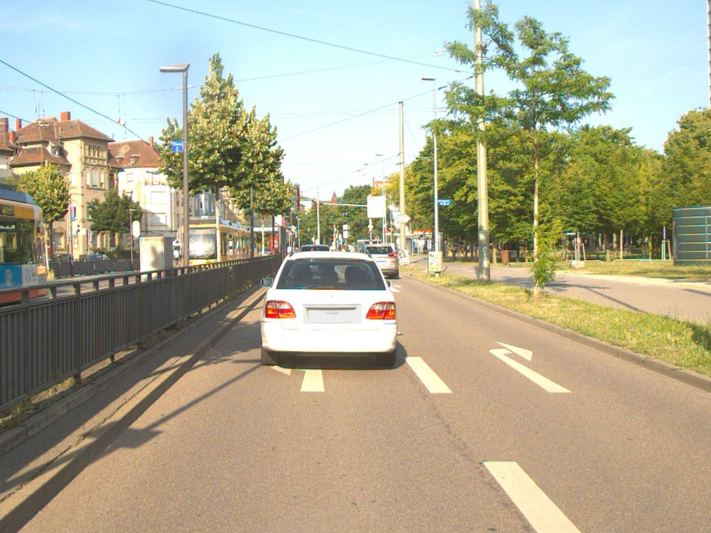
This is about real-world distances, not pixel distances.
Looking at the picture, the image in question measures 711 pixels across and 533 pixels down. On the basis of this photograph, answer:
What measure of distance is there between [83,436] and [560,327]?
10.8 metres

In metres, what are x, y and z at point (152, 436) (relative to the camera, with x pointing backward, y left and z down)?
(-7.11, 1.71, 1.36)

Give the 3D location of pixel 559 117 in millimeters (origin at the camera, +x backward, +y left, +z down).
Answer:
(-21249, -5080, -3538)

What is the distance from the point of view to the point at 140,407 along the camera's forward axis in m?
7.84

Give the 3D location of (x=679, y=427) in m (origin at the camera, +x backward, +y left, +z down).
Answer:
(-7.69, -2.89, 1.37)

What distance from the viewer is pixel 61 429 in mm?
6671

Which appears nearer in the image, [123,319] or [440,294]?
[123,319]

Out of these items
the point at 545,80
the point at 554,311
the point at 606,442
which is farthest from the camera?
the point at 545,80

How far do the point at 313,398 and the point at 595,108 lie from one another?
14613 mm

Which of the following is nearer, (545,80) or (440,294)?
(545,80)

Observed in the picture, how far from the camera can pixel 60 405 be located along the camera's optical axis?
7258mm

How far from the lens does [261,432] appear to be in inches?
288

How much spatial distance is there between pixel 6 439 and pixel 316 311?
4721 mm

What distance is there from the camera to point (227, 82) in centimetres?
2521

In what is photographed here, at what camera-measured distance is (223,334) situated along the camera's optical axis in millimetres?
14457

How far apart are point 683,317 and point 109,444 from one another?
11.9 metres

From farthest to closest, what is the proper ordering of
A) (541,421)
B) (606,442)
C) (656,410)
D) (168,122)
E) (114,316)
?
(168,122) > (114,316) > (656,410) > (541,421) > (606,442)

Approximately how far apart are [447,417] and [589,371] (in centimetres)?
354

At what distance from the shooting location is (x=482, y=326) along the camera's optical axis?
16.7m

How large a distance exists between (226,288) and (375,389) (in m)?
12.2

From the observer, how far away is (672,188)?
6485cm

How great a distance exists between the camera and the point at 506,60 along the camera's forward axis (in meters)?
21.9

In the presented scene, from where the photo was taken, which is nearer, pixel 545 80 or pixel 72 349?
pixel 72 349
